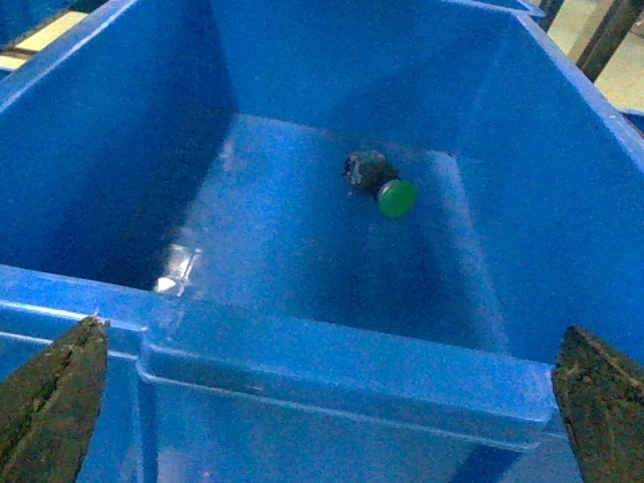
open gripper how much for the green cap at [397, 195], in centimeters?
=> Approx. 3.7 centimeters
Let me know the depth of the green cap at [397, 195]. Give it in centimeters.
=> Approx. 50.0 centimeters
